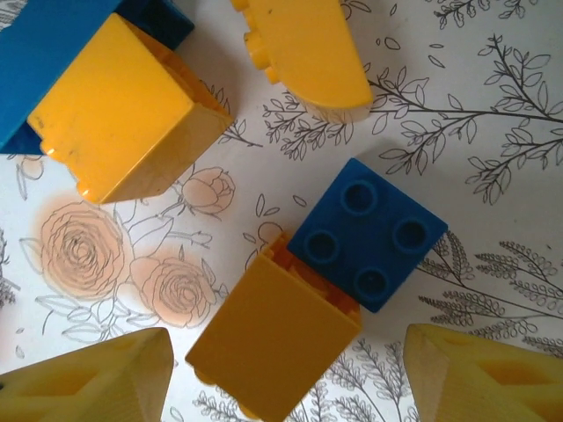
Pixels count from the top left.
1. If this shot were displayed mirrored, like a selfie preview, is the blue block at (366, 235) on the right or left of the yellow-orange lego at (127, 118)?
Left.
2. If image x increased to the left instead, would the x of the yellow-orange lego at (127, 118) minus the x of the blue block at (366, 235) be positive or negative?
Positive.
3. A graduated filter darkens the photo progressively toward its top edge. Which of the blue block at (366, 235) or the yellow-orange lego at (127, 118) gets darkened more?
The yellow-orange lego.
